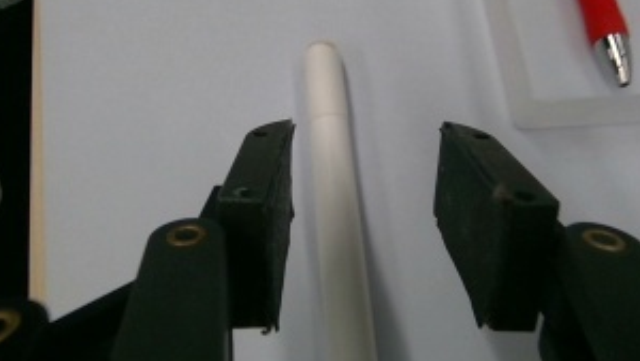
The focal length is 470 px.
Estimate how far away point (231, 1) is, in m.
0.18
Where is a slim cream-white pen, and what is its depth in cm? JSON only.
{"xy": [348, 336], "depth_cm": 12.2}
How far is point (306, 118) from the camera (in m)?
0.16
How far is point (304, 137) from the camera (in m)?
0.15
